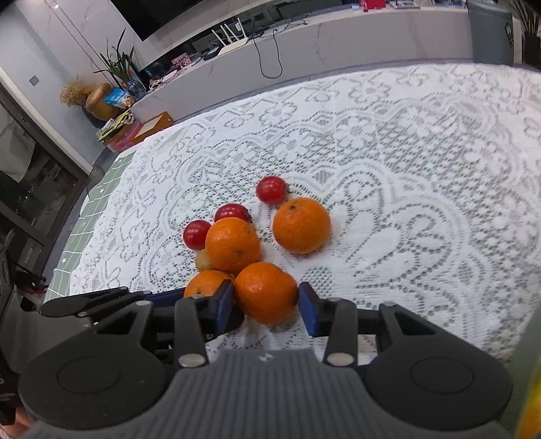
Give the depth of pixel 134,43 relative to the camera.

approx. 1348 millimetres

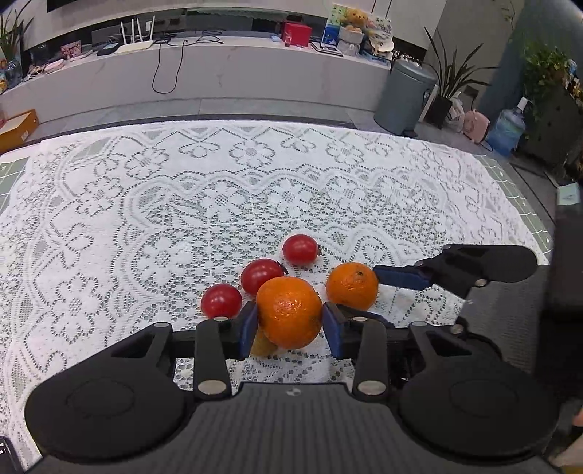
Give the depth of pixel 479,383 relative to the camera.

approx. 52 millimetres

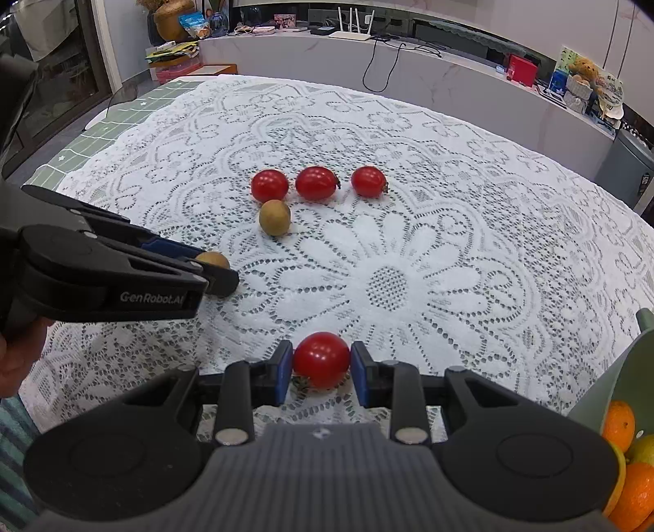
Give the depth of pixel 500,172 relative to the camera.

approx. 307 millimetres

